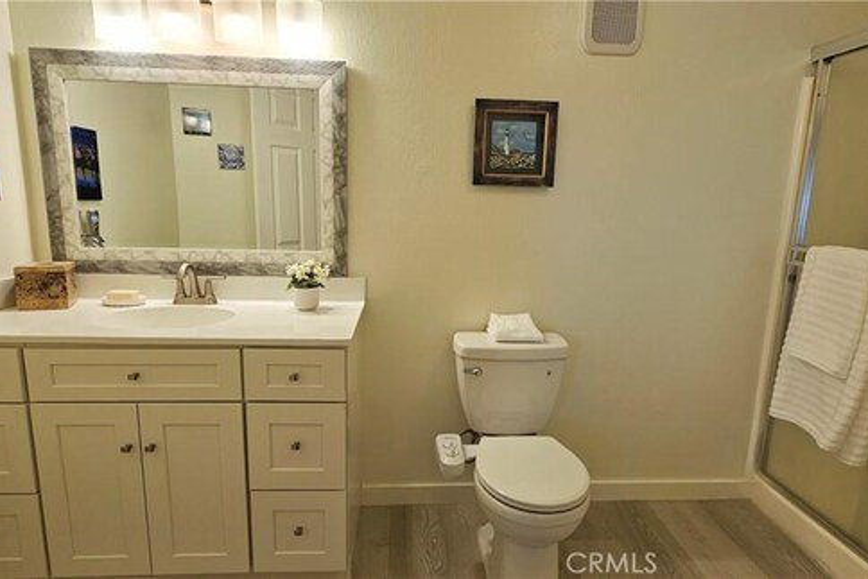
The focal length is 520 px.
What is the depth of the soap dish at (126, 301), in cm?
190.0
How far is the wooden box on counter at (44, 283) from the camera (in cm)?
179.9
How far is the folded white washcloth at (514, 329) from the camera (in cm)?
193.6
